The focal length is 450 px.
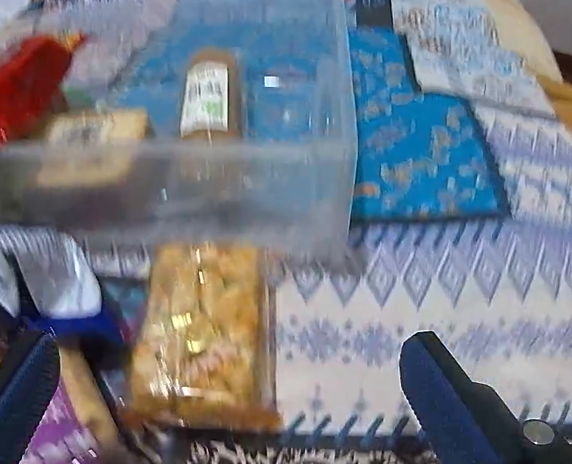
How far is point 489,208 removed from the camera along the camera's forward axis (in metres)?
0.223

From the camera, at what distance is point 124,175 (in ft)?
0.586

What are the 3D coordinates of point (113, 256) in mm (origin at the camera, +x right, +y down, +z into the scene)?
(-87, 13, 221)

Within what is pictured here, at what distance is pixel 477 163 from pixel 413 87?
9.0 centimetres

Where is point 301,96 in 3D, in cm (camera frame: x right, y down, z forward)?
(1.2, -9.0, 29.7)

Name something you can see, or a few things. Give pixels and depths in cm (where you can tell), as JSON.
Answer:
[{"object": "small tan pack", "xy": [93, 133]}, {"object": "purple pack", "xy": [64, 451], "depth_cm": 12.2}, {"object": "brown tube", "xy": [211, 93], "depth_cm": 24.3}, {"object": "clear bin", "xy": [211, 192]}, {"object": "white-and-blue cloth", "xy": [461, 318], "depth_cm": 19.3}]

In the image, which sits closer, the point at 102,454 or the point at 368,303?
the point at 102,454

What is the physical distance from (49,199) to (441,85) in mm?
268

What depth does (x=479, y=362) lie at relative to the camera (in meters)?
0.176

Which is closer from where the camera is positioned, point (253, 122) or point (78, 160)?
point (78, 160)

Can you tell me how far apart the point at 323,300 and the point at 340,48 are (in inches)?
4.60

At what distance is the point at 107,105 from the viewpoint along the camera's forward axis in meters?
0.304

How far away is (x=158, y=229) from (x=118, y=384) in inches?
2.98

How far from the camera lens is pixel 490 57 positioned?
0.342 metres

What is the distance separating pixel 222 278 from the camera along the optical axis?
0.576 feet

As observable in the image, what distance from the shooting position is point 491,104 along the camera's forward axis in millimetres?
297

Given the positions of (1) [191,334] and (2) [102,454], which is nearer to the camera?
(2) [102,454]

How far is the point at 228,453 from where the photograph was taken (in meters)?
0.158
